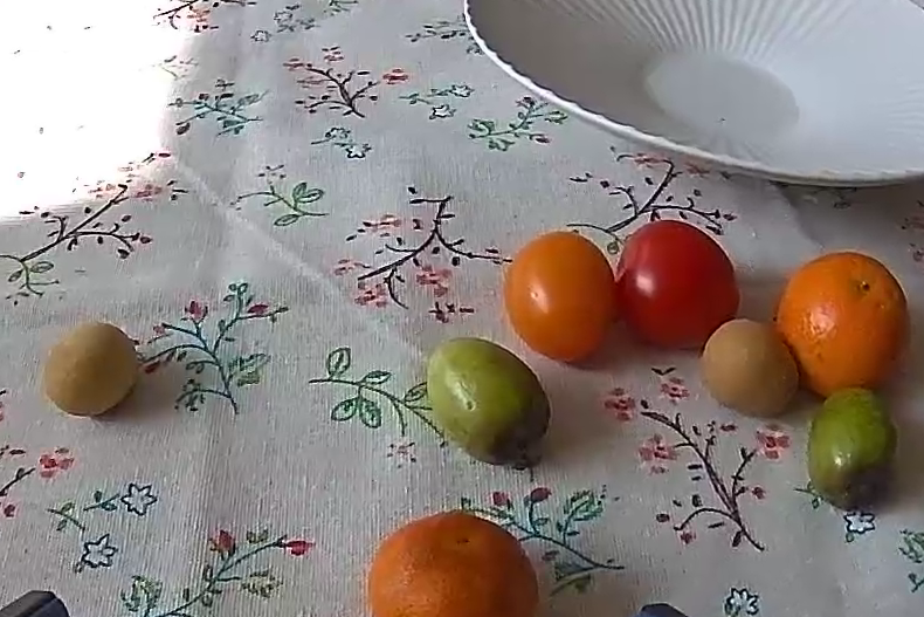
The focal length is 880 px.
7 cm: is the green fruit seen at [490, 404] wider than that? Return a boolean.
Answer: false
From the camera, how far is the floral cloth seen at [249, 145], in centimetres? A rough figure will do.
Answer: 32 cm
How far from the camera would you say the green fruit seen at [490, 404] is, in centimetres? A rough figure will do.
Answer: 21 cm
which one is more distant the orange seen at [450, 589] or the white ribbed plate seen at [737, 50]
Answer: the white ribbed plate
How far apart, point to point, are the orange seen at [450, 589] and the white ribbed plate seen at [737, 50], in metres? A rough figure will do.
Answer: 0.29 m
